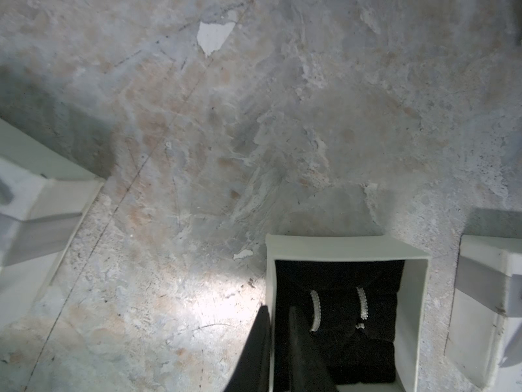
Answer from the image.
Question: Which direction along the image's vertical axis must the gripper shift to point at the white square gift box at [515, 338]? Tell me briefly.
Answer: In the picture, down.

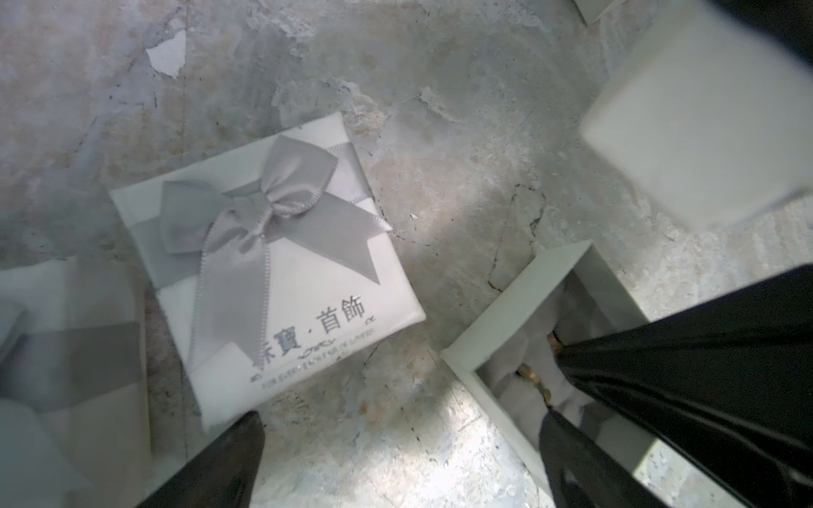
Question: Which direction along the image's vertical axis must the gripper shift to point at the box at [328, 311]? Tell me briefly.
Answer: In the picture, up.

